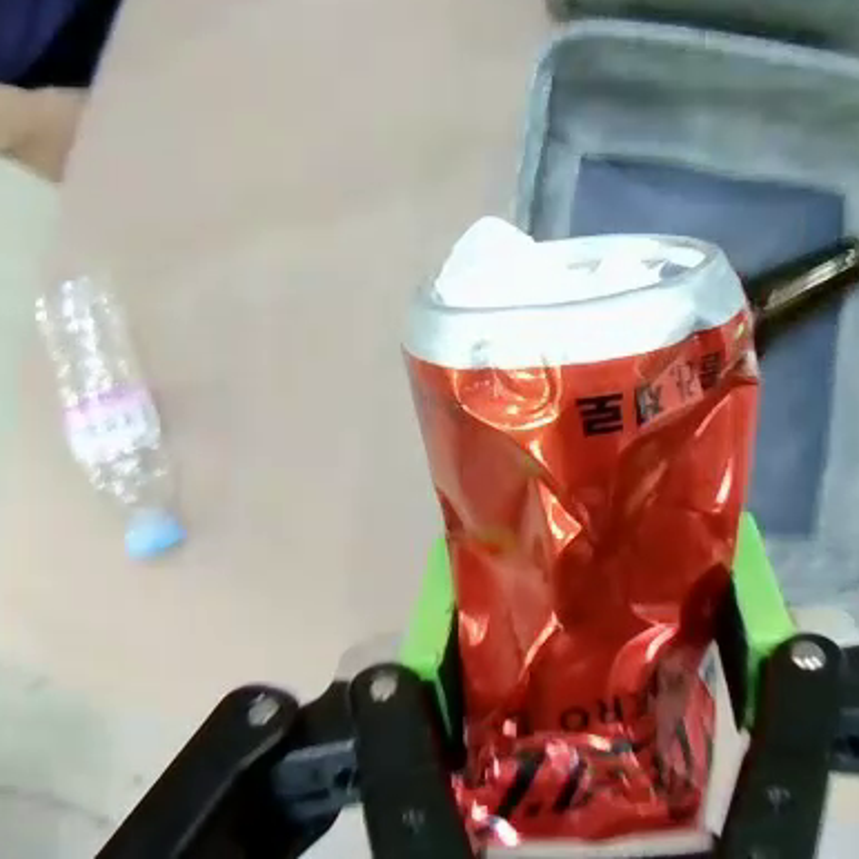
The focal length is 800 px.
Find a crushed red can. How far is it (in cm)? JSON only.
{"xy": [586, 415], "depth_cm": 10.0}
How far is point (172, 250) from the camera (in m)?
0.48
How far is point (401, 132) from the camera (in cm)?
48.2
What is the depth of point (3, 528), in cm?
46.3
